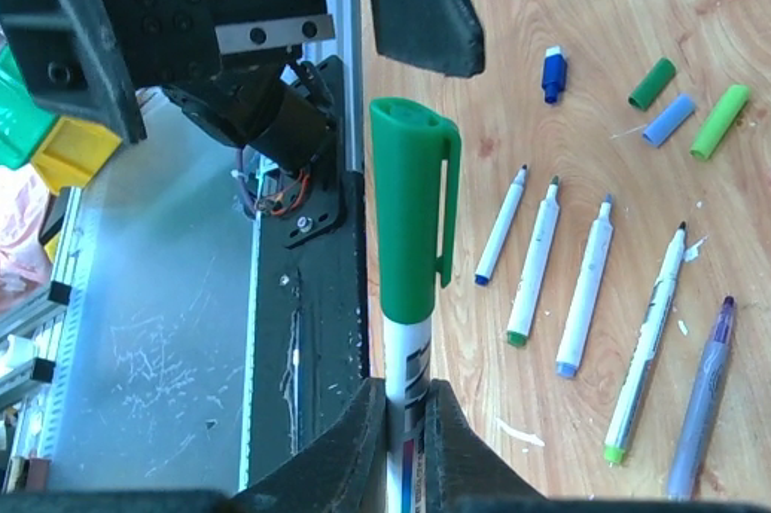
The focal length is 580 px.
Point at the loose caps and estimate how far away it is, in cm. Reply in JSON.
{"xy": [676, 115], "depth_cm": 33.1}
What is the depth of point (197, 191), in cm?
65.6
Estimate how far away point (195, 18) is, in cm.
19.1
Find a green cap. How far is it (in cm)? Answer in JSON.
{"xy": [411, 211], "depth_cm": 9.9}
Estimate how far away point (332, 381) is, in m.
0.43
